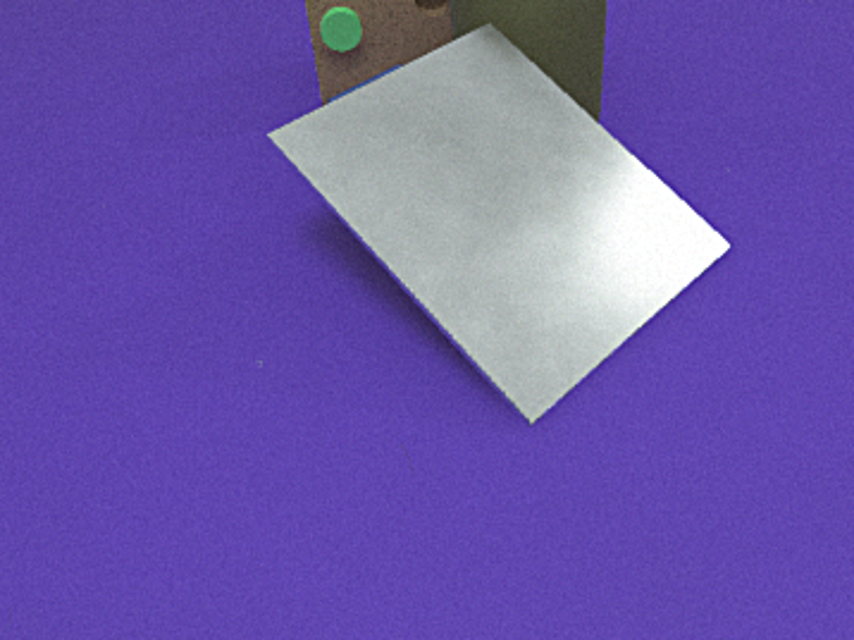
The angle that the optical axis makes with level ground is 42°.
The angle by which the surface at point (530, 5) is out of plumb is 0°.
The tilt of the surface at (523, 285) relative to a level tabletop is 27°.
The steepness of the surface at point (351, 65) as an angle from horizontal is 90°.
